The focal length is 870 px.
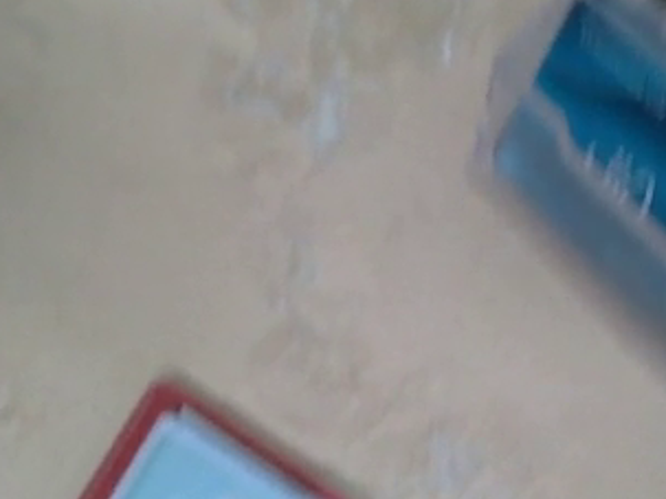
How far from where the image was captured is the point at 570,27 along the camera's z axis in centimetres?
20.1

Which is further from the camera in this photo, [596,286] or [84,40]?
[84,40]

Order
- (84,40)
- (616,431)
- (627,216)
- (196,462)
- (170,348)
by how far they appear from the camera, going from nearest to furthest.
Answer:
1. (627,216)
2. (616,431)
3. (196,462)
4. (170,348)
5. (84,40)

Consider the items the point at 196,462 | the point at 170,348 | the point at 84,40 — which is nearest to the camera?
the point at 196,462

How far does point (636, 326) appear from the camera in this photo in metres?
0.22

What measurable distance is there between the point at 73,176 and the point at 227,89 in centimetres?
5.8

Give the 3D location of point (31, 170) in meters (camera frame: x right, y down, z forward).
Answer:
(-0.097, -0.025, 0.294)

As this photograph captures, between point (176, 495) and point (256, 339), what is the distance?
0.160ft

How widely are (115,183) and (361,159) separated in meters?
0.08

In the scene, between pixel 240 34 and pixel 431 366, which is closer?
pixel 431 366

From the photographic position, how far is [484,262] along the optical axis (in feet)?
0.79

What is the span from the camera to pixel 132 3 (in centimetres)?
29.6

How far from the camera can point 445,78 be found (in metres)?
0.26

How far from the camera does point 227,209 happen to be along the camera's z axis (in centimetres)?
26.8

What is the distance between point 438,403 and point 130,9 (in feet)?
0.54

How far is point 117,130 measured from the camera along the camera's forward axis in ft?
0.94

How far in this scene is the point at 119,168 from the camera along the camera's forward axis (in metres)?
0.28

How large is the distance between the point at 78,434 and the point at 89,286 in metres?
0.04

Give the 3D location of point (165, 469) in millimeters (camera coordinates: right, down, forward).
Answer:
(-46, 61, 242)

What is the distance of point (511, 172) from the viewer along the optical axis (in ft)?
0.76

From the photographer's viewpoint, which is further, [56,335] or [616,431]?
[56,335]

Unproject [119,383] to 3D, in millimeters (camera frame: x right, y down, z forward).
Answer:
(-64, 41, 267)

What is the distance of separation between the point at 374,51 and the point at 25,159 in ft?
0.40
